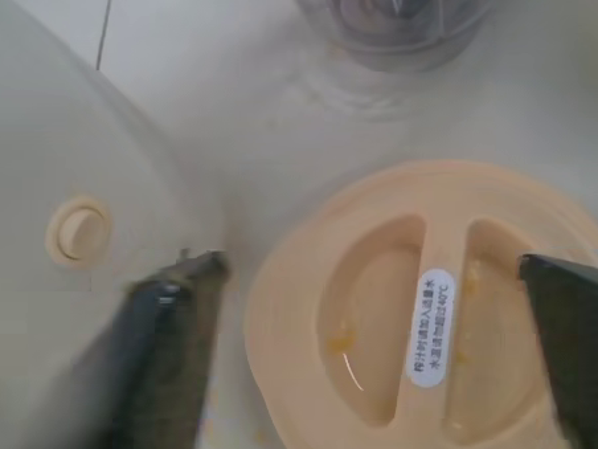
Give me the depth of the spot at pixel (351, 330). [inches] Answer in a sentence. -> From the viewpoint of this photo, the spot at pixel (351, 330) is 6.8in away.
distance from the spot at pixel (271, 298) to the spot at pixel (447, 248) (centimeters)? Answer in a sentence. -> Going straight from the spot at pixel (271, 298) to the spot at pixel (447, 248) covers 6.1cm.
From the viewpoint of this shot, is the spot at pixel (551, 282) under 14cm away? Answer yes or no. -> Yes
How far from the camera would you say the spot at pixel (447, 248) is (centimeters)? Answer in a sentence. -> From where the picture was taken, the spot at pixel (447, 248) is about 16.5cm away.
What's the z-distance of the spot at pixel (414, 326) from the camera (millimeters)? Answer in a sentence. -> The spot at pixel (414, 326) appears at a camera distance of 155mm.
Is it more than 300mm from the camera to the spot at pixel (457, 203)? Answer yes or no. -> No
